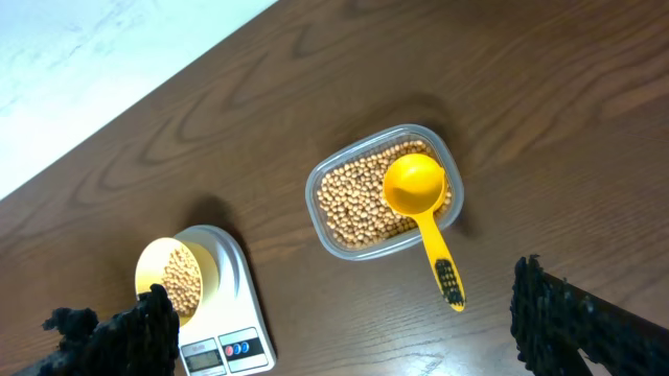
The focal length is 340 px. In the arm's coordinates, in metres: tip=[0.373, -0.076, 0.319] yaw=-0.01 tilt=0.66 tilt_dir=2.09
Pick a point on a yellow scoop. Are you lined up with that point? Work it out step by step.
Yellow scoop: pixel (414, 181)
Where the gripper would land if lowered straight down: (427, 254)
Offset right in the picture ≈ -0.014 m
Offset up in the picture ≈ 0.075 m
Picture right, in the arm's axes = (cos(yaw), sin(yaw)) = (cos(-0.01), sin(-0.01)) = (1.000, -0.010)
Picture up, in the arm's axes = (-sin(yaw), cos(yaw)) = (0.010, 1.000)
Move = offset right × picture right + offset up × picture up = -0.014 × (1.000, -0.010) + 0.075 × (0.010, 1.000) = (-0.013, 0.075) m
Target = tip + move = (0.373, -0.076) + (-0.013, 0.075) = (0.360, -0.001) m
Distance to move = √((-0.013)² + 0.075²) = 0.076 m
Lined up (within 0.02 m)? 0.076 ≥ 0.02, so no
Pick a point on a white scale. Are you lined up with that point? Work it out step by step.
White scale: pixel (224, 338)
Where the gripper would land if lowered straight down: (427, 254)
Offset right in the picture ≈ -0.288 m
Offset up in the picture ≈ -0.130 m
Picture right, in the arm's axes = (cos(yaw), sin(yaw)) = (cos(-0.01), sin(-0.01)) = (1.000, -0.010)
Picture up, in the arm's axes = (-sin(yaw), cos(yaw)) = (0.010, 1.000)
Move = offset right × picture right + offset up × picture up = -0.288 × (1.000, -0.010) + (-0.130) × (0.010, 1.000) = (-0.289, -0.127) m
Target = tip + move = (0.373, -0.076) + (-0.289, -0.127) = (0.084, -0.203) m
Distance to move = √((-0.289)² + (-0.127)²) = 0.316 m
Lined up (within 0.02 m)? 0.316 ≥ 0.02, so no
